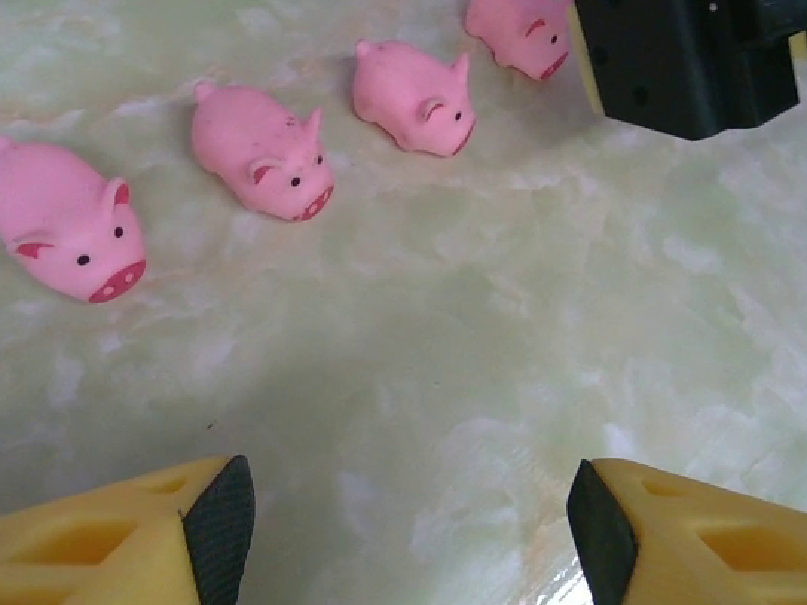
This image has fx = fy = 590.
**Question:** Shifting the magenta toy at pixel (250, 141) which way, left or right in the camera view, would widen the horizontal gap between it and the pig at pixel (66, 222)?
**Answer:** Right.

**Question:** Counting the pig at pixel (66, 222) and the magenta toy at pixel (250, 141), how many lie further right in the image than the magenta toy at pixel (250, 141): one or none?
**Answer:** None.

